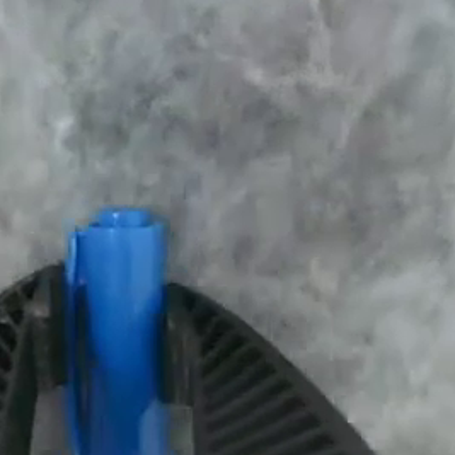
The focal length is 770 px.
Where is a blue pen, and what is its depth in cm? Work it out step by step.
Location: (118, 420)
Edge pixels: (66, 398), (160, 396)
Size in the image = √((160 - 66)² + (398 - 396)²) = 94 px
True size ≈ 1.5 cm
Depth = focal length × true size / size in the image = 770 × 1.5 / 94 = 12.3 cm
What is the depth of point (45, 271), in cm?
12.1
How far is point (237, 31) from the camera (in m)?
0.124
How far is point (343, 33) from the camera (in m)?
0.126
